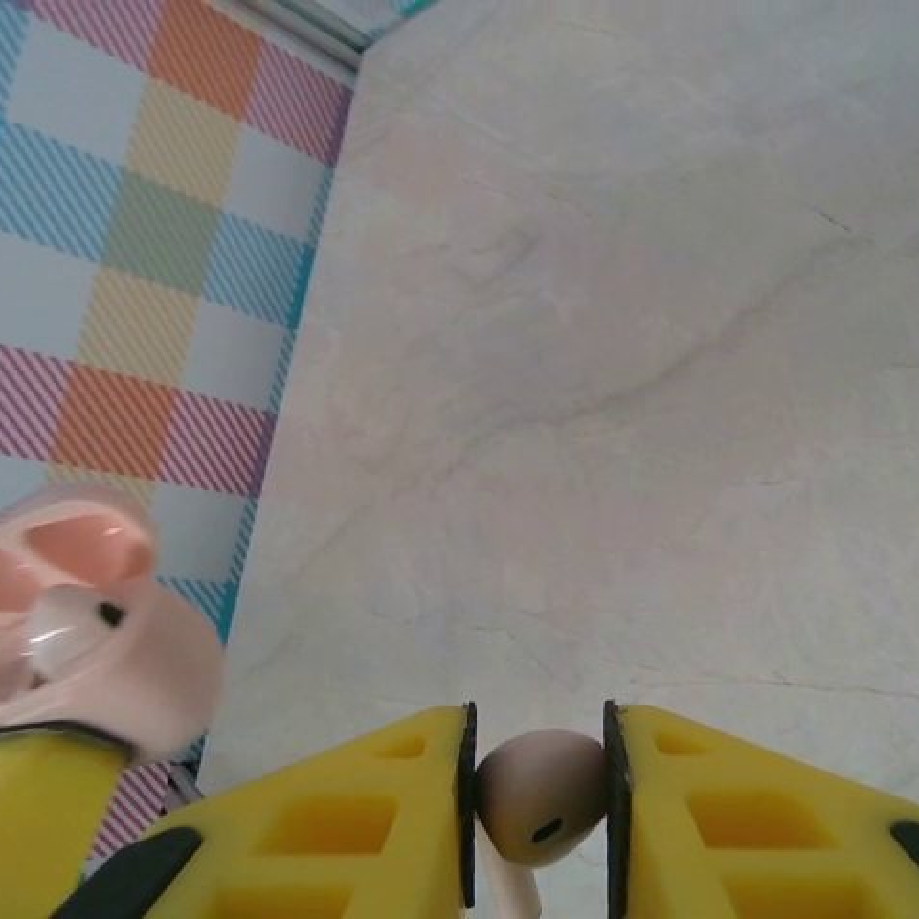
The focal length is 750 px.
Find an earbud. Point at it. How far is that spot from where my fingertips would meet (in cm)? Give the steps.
Where the fingertips would meet: at (540, 745), depth ≈ 9.3 cm
Earbud: at (540, 785), depth ≈ 8.6 cm
Forward = object depth - fingertip depth = 8.6 - 9.3 = -0.7 cm
Right of the fingertips ≈ 0.0 cm
Down from the fingertips ≈ 0.2 cm
Distance = sqrt(forward^2 + right^2 + down^2) = sqrt((-0.7)^2 + 0.0^2 + 0.2^2) = 0.7 cm
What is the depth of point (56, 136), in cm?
61.7
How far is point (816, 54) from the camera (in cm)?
34.0
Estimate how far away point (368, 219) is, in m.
0.639
